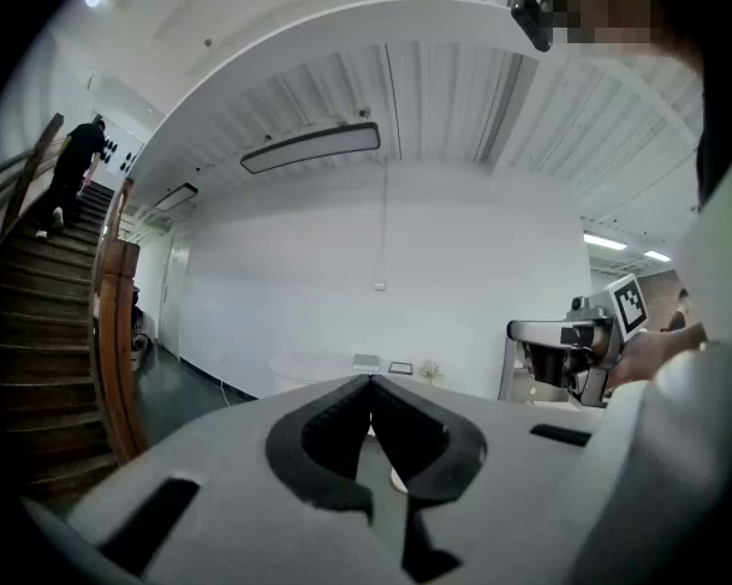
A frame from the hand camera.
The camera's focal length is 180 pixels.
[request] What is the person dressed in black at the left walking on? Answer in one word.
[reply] Stairs
[request] Work out how far the surface at (489, 208) is from the camera's viewpoint. (in m) Leave out the unit.
[reply] 1.29
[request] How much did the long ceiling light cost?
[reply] Can't tell from the photo.
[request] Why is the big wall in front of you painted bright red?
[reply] The wall in front of me is white, not bright red.
[request] The spot seen at (333, 370) — depth in m? Leave out the unit.
[reply] 1.03
